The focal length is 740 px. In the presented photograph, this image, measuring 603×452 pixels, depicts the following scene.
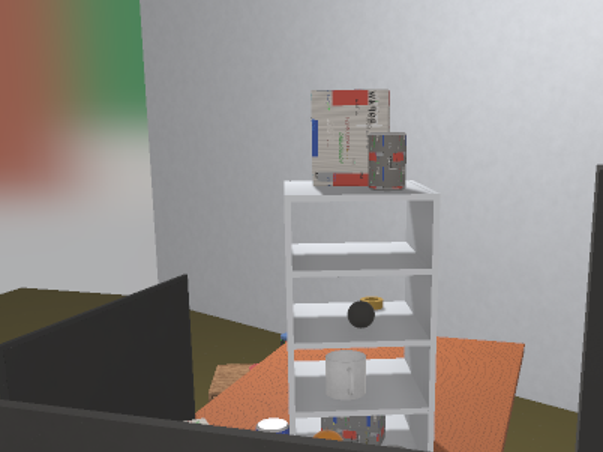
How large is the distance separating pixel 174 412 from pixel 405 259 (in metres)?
0.556

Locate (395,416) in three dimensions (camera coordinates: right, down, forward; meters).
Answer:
(0.227, 0.460, 1.743)

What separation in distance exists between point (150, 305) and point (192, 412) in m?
0.289

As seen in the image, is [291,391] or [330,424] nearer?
[291,391]

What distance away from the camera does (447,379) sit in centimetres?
202.8

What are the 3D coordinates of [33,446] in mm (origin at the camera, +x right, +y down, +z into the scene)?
(-337, 279, 935)

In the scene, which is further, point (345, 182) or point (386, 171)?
point (345, 182)

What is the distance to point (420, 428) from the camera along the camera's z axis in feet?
4.991

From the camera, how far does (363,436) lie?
1572 mm

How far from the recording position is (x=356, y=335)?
1450 mm

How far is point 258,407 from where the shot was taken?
1856 millimetres

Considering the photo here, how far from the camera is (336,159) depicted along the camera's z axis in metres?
1.543

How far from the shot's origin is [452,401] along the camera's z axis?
1.860 meters

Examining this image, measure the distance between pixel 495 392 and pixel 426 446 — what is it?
1.747ft

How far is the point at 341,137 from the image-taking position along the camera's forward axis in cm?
153.5

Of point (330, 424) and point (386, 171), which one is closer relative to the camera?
point (386, 171)

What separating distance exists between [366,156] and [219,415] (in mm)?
751
